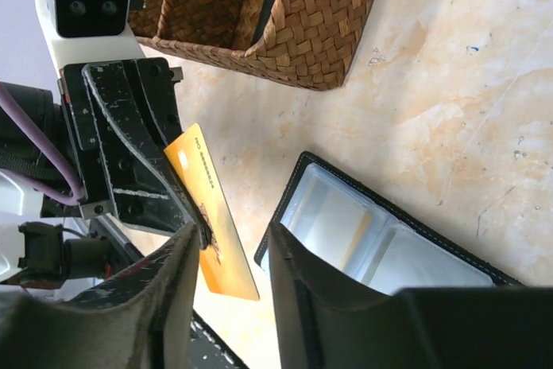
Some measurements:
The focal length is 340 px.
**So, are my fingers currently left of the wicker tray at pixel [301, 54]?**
Yes

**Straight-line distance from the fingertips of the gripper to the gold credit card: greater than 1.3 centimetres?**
Yes

